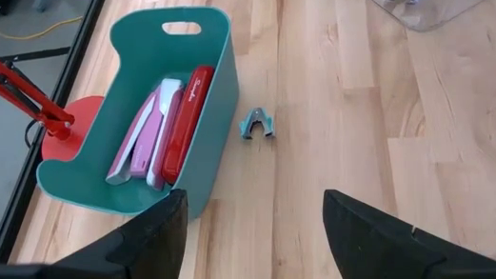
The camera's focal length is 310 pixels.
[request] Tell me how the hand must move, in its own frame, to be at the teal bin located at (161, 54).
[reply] left by 11.7 centimetres, up by 3.5 centimetres, forward by 39.8 centimetres
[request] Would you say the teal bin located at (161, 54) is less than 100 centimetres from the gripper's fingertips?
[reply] yes
